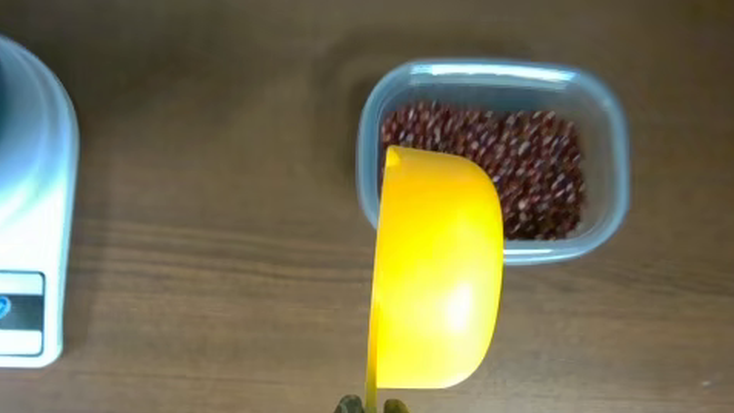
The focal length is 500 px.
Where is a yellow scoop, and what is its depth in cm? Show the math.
Pixel: (439, 230)
Opposite edges: (372, 284), (500, 295)
Apparent span = sqrt((500 - 372)**2 + (295 - 284)**2) = 128 px
Physical span ~ 2.7 cm
Depth = focal length * physical span / apparent span = 500 * 2.7 / 128 = 10.5 cm
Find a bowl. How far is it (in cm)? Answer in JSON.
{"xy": [477, 83], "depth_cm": 31.1}
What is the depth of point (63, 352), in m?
0.338
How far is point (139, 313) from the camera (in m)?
0.344
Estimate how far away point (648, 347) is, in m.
0.360
